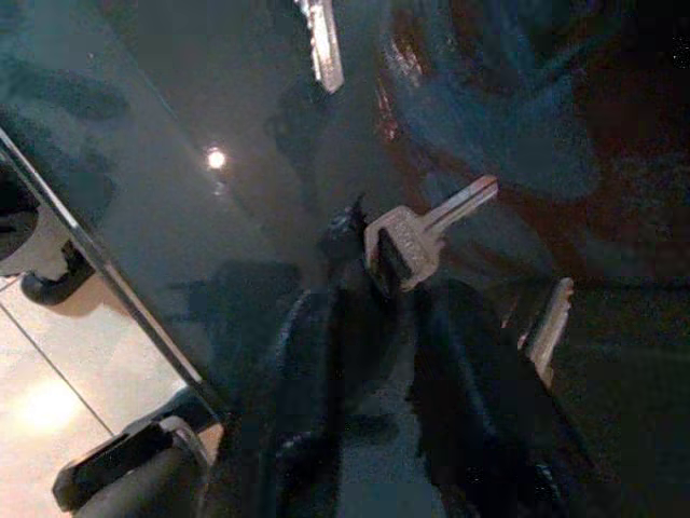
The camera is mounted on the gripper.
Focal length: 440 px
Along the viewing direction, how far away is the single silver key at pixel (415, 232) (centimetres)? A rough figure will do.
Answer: Around 10 centimeters
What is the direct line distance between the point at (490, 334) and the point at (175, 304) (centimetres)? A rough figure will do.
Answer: Around 8 centimeters
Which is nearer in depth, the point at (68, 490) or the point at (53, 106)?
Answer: The point at (53, 106)
